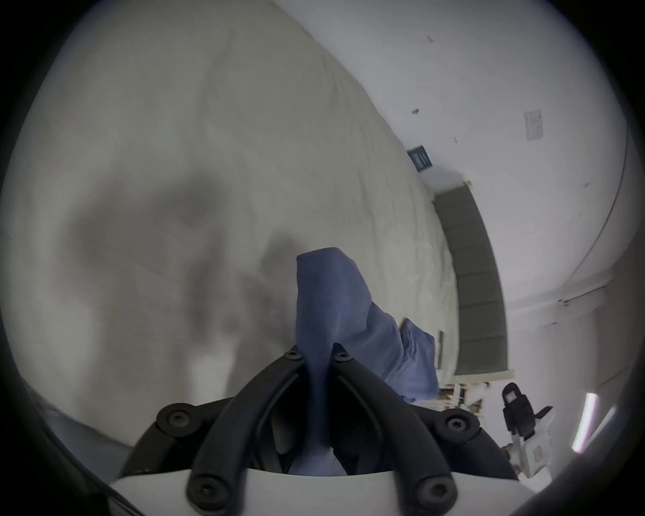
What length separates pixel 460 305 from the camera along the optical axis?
75.4cm

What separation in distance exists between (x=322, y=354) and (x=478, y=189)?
5.371 feet

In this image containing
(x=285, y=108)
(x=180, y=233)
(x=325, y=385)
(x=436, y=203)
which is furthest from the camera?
(x=436, y=203)

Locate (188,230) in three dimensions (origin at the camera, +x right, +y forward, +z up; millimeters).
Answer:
(-96, 114, 21)

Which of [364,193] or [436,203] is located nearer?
[364,193]

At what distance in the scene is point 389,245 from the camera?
36.8cm

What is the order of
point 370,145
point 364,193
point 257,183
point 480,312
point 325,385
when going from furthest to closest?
point 480,312
point 370,145
point 364,193
point 257,183
point 325,385

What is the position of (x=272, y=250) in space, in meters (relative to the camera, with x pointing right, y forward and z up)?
(-0.045, 0.168, 0.007)

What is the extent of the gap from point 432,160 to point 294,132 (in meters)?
1.184

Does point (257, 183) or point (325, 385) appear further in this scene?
point (257, 183)

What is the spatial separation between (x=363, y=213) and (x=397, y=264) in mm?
149

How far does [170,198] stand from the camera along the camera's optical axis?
105mm

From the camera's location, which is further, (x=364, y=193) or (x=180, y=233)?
(x=364, y=193)

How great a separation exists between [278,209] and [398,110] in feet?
3.479

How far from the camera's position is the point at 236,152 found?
149 mm

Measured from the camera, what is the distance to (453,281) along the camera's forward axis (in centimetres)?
79.4

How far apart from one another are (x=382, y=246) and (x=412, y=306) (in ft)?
0.627

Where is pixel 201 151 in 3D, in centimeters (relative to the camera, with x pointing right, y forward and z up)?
(-10.1, 12.3, 9.0)

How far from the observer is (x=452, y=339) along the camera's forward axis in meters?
0.669

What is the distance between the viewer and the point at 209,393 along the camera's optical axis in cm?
9.9

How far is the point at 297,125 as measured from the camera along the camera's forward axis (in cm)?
21.9

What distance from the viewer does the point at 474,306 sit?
69.7cm

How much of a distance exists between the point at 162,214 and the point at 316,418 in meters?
0.158
